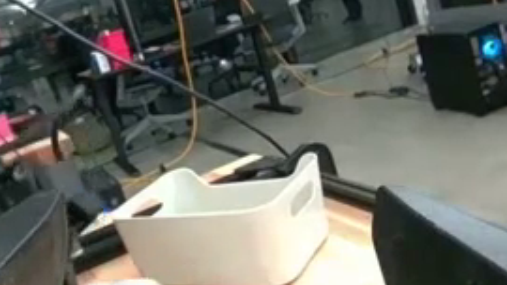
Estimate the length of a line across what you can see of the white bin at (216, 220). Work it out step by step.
Physical span ≈ 20.4 cm
Edge pixels: (123, 240), (326, 217)
Span in pixels = √((326 − 123)² + (240 − 217)²) = 204 px
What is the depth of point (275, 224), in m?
0.54
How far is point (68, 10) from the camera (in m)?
4.52
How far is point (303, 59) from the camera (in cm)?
513.4
